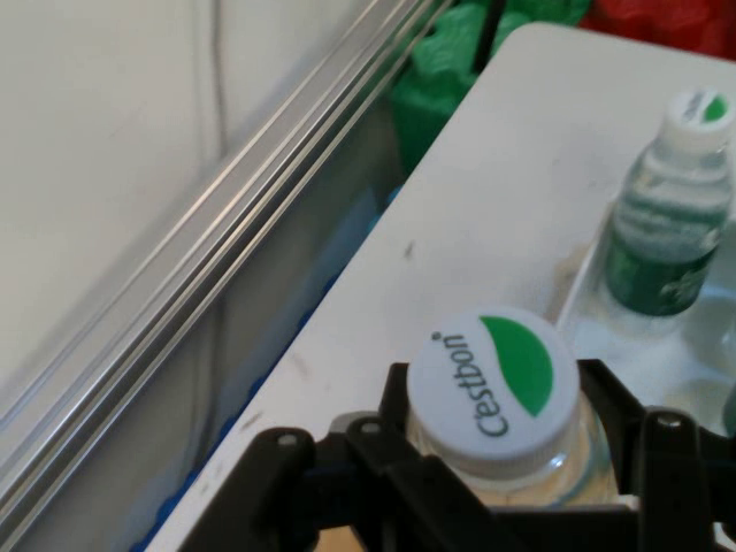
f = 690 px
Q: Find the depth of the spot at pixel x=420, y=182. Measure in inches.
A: Approx. 23.7in.
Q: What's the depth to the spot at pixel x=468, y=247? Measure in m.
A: Approx. 0.556m.
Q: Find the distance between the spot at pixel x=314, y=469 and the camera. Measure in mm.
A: Approx. 133mm.
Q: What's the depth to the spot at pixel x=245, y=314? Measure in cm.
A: Approx. 86.2cm.
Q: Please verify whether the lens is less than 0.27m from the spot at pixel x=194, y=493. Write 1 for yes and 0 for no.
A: 0
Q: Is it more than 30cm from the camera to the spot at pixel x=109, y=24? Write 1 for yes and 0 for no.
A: 1
